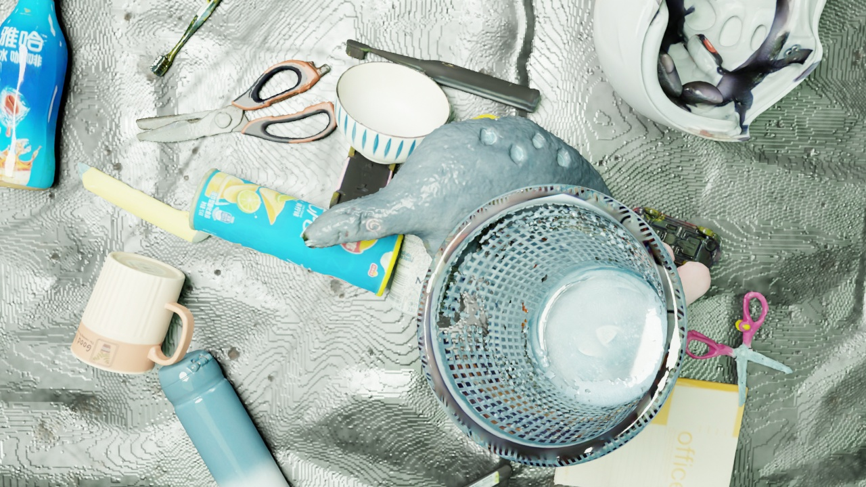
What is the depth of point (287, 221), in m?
0.62
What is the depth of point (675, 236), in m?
0.67
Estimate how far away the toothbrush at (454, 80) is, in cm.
66.4
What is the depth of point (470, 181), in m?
0.56
